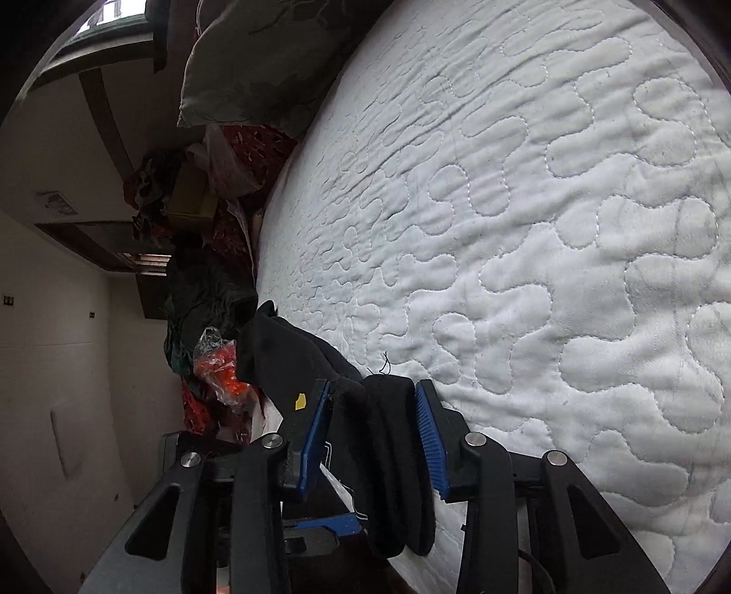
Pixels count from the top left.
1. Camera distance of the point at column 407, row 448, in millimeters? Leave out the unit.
112
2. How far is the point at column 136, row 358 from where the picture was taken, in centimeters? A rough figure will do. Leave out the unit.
283
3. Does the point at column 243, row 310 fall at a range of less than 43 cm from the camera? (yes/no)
no
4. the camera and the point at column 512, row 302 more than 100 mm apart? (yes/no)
no
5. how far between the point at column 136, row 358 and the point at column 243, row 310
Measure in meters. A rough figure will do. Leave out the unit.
3.61
